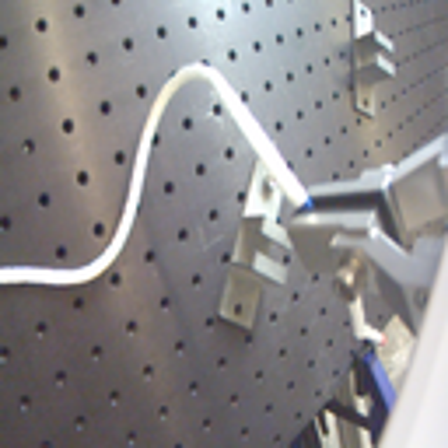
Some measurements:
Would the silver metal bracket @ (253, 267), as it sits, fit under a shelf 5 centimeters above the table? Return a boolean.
True
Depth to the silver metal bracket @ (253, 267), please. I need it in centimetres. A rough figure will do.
Roughly 23 centimeters.
